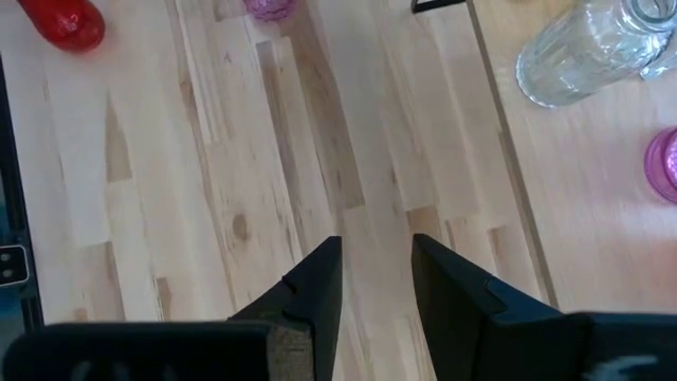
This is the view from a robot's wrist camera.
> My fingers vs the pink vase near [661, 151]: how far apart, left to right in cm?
right by 23.2 centimeters
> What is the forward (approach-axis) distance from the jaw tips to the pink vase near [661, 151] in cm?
15.9 centimeters
